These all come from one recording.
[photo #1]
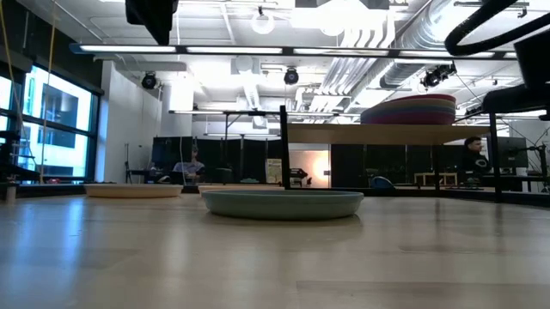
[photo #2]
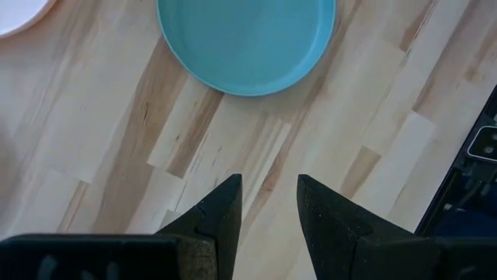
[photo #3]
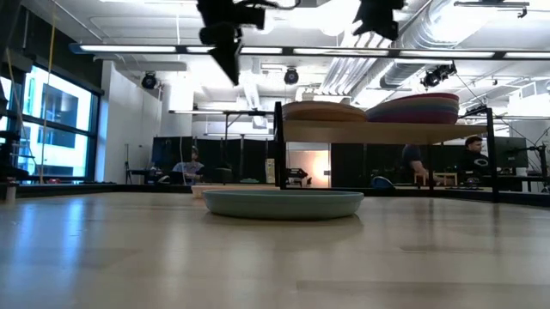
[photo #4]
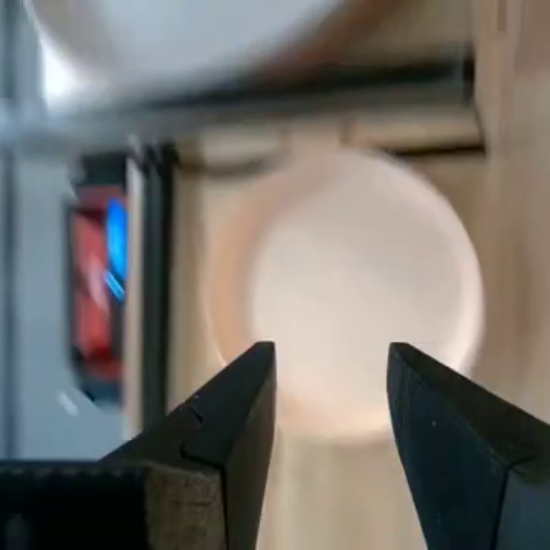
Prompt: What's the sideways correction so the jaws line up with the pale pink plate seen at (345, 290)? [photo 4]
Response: Should be 2.4 centimetres right.

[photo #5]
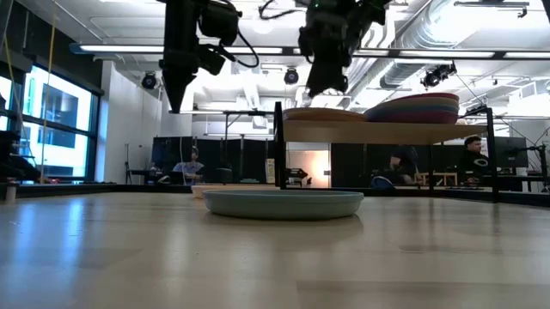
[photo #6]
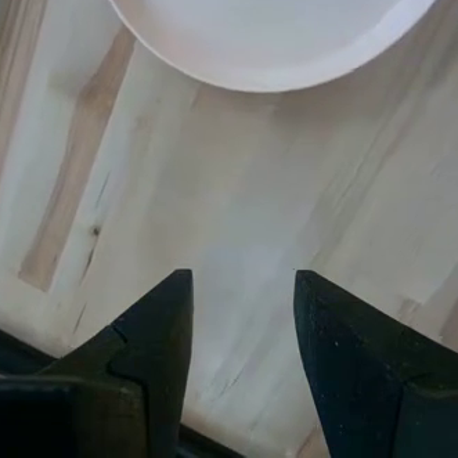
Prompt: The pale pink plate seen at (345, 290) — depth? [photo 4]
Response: It's 33.4 centimetres away.

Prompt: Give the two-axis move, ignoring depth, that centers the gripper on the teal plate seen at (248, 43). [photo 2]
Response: 1.3 centimetres left and 6.3 centimetres up, roughly.

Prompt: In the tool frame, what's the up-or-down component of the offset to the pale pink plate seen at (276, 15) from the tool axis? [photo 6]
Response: I'd say 7.3 centimetres up.

